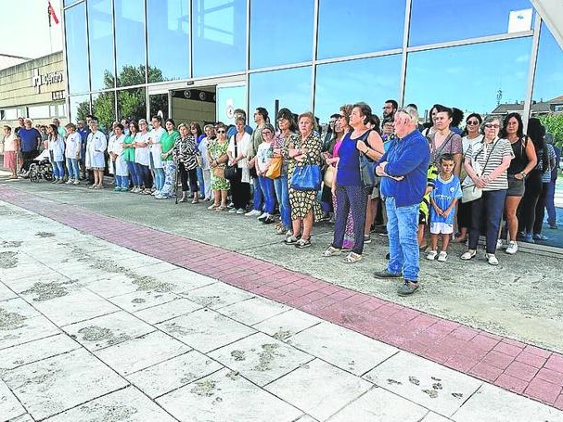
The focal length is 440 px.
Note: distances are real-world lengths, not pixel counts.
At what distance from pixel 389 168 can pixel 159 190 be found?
6819 mm

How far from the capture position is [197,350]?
2.95 metres

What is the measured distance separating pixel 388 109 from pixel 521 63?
1.75m

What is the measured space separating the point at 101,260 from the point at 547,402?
4340 mm

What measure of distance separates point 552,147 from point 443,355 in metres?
4.04

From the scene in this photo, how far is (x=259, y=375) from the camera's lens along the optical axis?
266 cm

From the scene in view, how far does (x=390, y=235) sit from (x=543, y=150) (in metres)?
2.74

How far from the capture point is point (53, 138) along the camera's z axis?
39.5ft

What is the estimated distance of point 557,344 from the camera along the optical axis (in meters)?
3.12

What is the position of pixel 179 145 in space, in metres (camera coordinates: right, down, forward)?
(-2.04, -1.32, 8.78)

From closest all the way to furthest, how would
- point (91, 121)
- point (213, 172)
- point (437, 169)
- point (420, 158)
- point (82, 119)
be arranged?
point (420, 158)
point (437, 169)
point (213, 172)
point (91, 121)
point (82, 119)

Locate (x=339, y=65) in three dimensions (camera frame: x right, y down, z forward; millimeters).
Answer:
(1025, -2555, 7698)

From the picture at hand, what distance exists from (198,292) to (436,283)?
7.60ft

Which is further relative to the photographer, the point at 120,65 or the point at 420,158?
the point at 120,65

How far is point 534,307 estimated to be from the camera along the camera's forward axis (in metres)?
3.81

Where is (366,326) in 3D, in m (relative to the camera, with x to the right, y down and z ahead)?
(0.65, 0.88, 3.35)

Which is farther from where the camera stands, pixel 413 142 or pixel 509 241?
pixel 509 241

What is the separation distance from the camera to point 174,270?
15.2 feet

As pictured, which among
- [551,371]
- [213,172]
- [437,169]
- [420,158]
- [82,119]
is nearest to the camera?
[551,371]

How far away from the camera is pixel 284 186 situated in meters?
6.21

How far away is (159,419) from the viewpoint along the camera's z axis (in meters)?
2.24

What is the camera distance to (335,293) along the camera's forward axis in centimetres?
402

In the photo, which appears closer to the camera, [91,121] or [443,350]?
[443,350]
